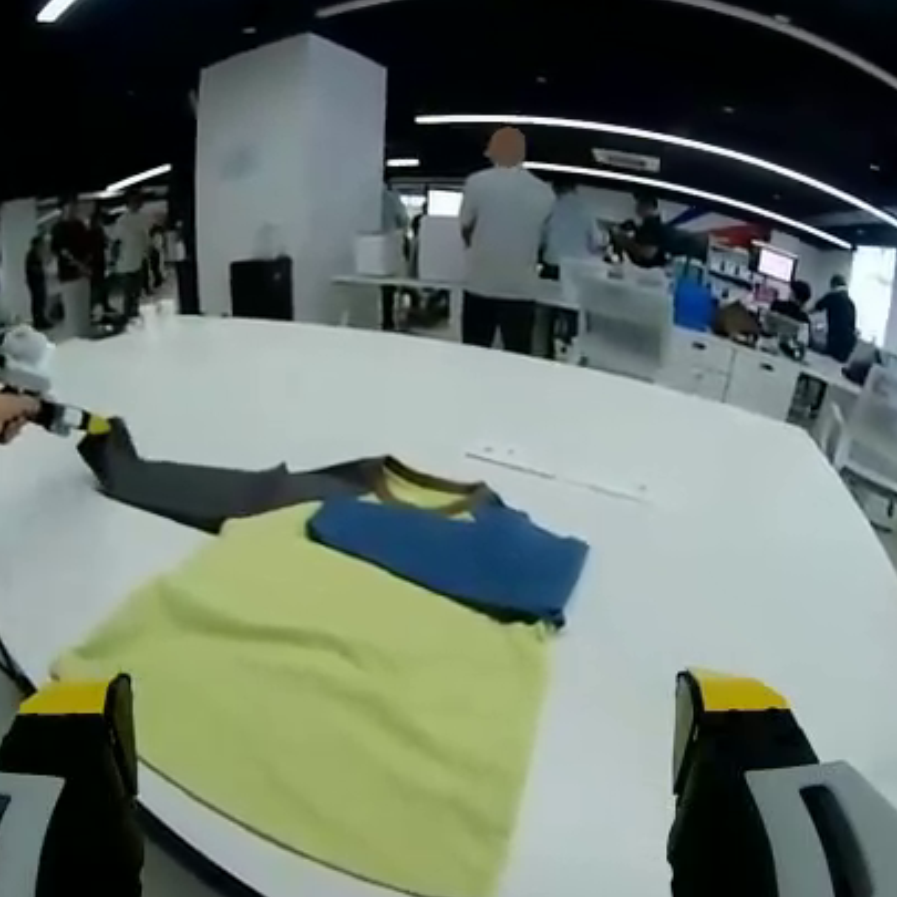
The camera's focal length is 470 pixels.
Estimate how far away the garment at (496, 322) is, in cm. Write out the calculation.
Real size: about 34.9 cm
Endpoints: (460, 317), (533, 329)
Size in pixels = sqrt((533 - 460)^2 + (329 - 317)^2) = 74 px
Distance = focal length * real size / size in pixels = 470 * 34.9 / 74 = 221.7 cm
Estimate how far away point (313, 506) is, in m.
0.531
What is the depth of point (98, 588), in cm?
39.0
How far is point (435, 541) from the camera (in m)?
0.476
